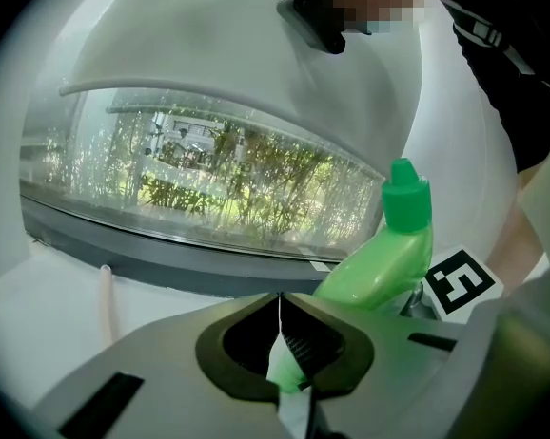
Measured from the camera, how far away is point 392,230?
82 mm

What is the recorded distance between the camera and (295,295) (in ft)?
0.304

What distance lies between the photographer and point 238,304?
78 mm

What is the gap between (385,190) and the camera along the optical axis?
77 millimetres

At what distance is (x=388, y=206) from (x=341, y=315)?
0.073m

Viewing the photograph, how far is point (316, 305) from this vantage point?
76mm

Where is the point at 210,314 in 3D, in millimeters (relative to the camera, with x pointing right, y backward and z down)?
(-35, -66, 51)

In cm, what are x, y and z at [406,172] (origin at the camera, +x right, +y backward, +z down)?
(7.8, -6.5, -2.8)

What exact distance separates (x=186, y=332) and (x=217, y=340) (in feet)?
0.053

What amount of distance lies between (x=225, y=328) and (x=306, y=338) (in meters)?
0.048

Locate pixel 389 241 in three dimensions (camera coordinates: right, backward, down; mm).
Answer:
(77, -80, 15)

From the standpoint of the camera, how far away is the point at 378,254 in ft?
0.265

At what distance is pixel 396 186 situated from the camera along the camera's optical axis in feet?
0.234

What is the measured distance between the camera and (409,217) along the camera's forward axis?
69mm

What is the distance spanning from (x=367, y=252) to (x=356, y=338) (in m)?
0.059

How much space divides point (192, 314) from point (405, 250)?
0.134m

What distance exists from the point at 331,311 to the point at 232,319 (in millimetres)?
53

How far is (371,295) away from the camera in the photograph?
88 mm
